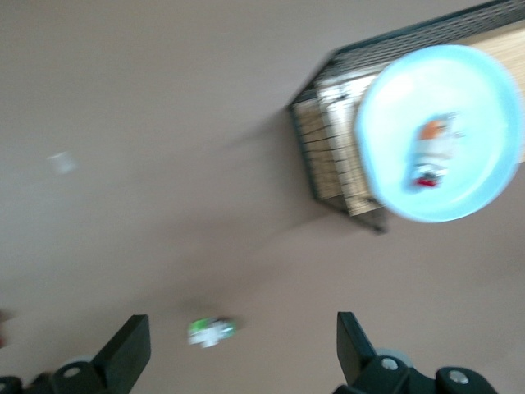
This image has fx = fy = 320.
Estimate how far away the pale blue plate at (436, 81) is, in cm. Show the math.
Physical size ≈ 18.2 cm
Edges: (423, 49), (462, 216)
Size in pixels = √((462 − 423)² + (216 − 49)²) = 171 px
Distance from the camera = focal length × physical size ÷ size in pixels = 320 × 18.2 ÷ 171 = 34.1 cm
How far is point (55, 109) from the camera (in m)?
0.467
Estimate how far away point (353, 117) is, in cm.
34.0
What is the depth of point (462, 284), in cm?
55.8
